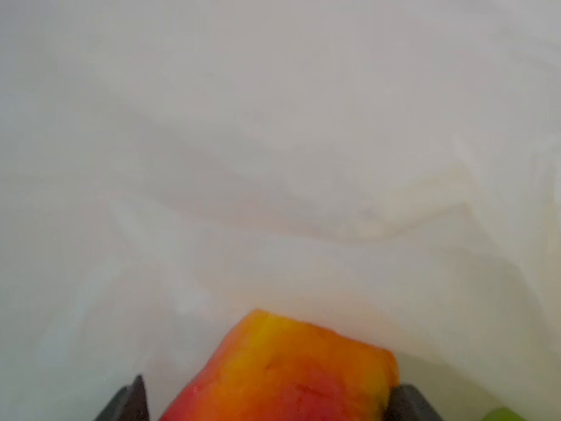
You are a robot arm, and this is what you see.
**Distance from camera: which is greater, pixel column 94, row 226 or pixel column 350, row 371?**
pixel column 94, row 226

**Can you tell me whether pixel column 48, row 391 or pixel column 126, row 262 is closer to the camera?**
pixel column 48, row 391

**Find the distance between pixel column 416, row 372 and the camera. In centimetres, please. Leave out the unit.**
13.7

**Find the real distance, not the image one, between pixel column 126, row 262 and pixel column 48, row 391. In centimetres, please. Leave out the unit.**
4.2

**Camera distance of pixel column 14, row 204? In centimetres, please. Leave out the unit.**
15.3

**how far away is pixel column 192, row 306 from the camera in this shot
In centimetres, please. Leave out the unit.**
13.9

